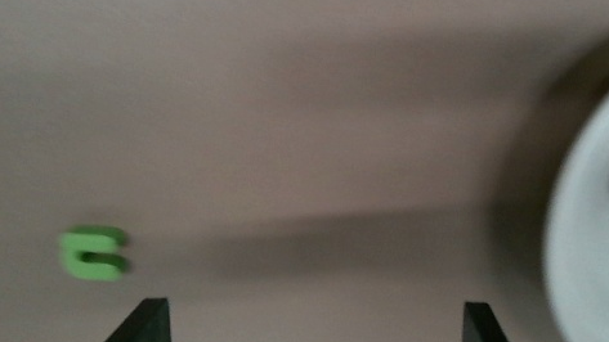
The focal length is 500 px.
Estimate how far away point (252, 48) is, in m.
0.205
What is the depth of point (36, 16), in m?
0.200
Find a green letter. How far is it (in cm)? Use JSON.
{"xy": [97, 252], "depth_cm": 23.1}
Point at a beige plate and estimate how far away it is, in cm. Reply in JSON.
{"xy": [608, 298], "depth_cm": 23.2}
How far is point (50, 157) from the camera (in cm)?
21.8
